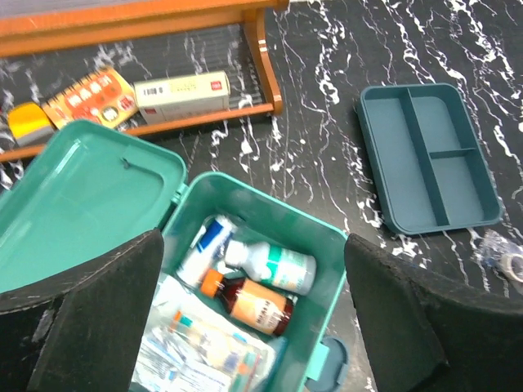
Actual length of the white bottle at pixel (274, 265), please. Don't use digits. ten centimetres
How wide is the white bottle at pixel (274, 265) from the gripper's point of view? Don't use digits. four centimetres
Report the longest visible dimension of the orange-capped brown bottle at pixel (265, 310). Don't use digits. ten centimetres
Can I get the width of the orange-capped brown bottle at pixel (265, 310)? Don't use digits. four centimetres
Could you tell me how far apart the white bottle at pixel (274, 265) and the medicine kit at pixel (102, 185) really are? Don't use digits. twenty centimetres
Estimate how far from the lens the orange-capped brown bottle at pixel (265, 310) is. Don't use digits. thirty-three centimetres
hey which is further back, the medicine kit at pixel (102, 185) or the darker teal divided tray the darker teal divided tray
